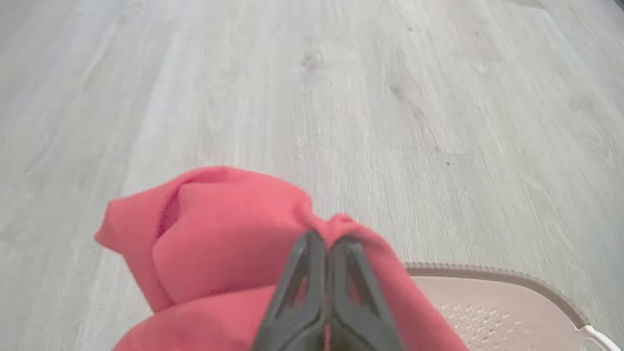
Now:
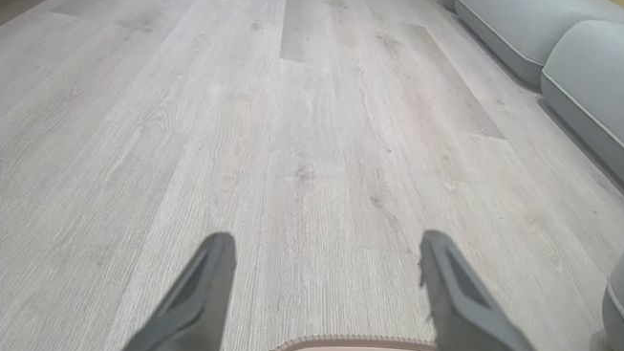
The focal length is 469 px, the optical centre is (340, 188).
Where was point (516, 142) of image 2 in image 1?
[556, 12]
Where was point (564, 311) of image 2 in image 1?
[614, 209]
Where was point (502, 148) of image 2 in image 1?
[540, 20]
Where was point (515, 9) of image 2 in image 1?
out of view
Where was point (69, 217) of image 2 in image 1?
[42, 131]
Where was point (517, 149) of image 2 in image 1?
[557, 20]
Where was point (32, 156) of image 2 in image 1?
out of view
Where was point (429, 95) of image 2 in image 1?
out of view
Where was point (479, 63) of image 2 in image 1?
out of view
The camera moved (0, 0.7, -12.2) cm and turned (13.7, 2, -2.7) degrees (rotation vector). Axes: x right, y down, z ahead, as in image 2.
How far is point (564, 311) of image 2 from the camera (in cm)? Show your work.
Same point in image 1: (614, 209)
Lens distortion: small
Corrected for the turn = (614, 209) rotated by (-13.7, -2, 2.7) degrees = (600, 336)
Shift in x = 600 - 564 = 36 px
Pixels from centre = 600 - 340 = 260 px
Depth = (focal length * move right - pixels from centre * move ahead) / shift = (469 * 0 - 260 * (-12.2)) / 36 = (0 - (-3172)) / 36 = 3172 / 36 = 88.1 cm
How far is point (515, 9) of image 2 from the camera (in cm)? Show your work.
Same point in image 1: out of view, so can't triangulate
Depth by eye: about 214.0 cm
